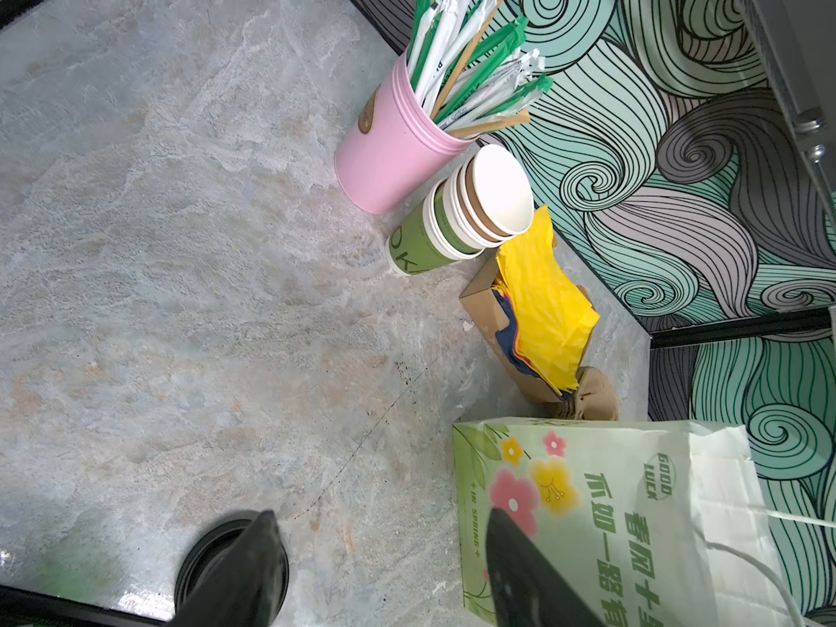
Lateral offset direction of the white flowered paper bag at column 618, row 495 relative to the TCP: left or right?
right
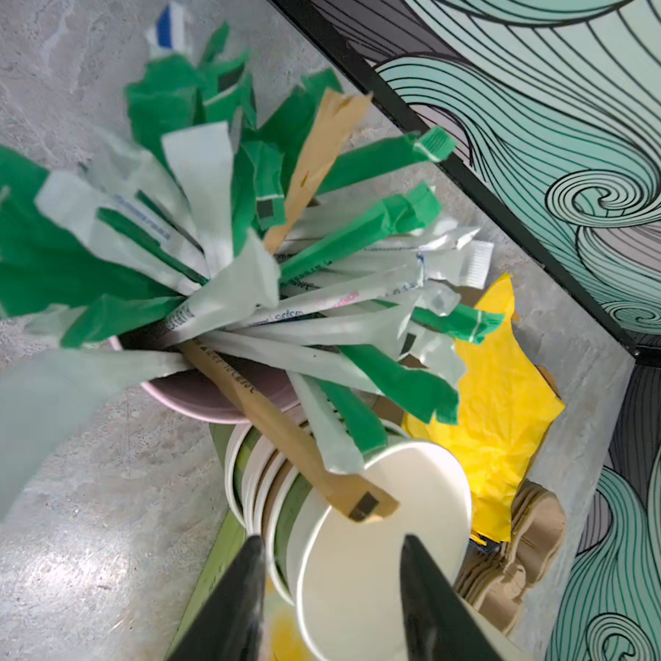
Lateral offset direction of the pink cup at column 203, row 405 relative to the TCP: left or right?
left
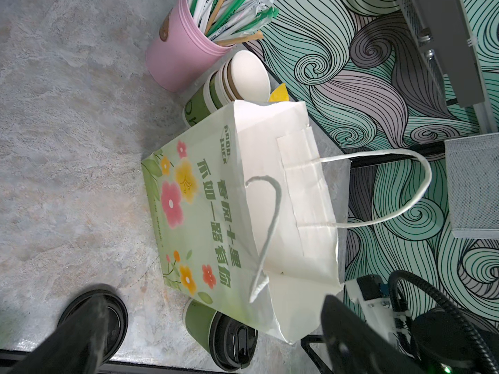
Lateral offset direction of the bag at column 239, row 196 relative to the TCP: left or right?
right
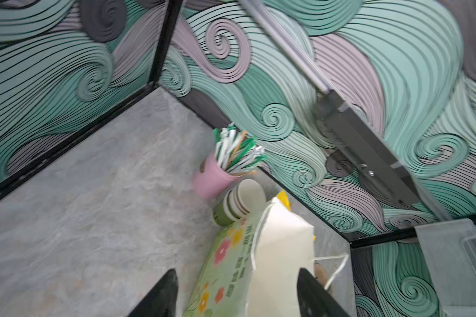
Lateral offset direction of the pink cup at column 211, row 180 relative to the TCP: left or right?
left
